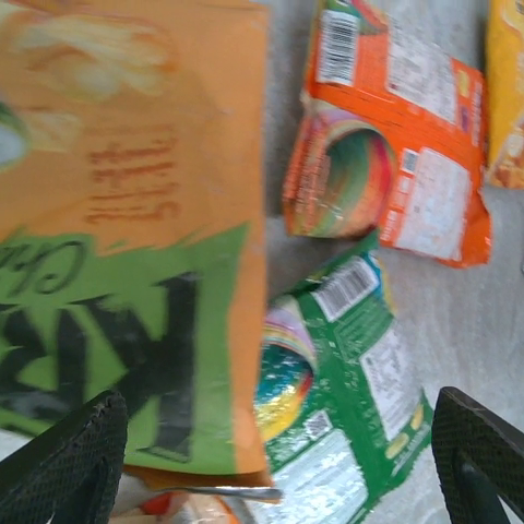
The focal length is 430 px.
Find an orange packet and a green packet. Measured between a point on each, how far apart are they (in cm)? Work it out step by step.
Orange packet: at (395, 122), depth ≈ 22.5 cm
Green packet: at (358, 436), depth ≈ 22.0 cm
Offset in the image plane ≈ 16.5 cm
Depth offset = 22.5 − 22.0 = 0.5 cm
Distance = √(offset in the image plane² + depth offset²) = √(16.5² + 0.5²) = 16.5 cm
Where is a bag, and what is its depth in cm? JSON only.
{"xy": [96, 259], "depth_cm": 11.5}
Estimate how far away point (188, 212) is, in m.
0.12
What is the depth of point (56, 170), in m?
0.12
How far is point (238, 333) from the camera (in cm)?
12.5
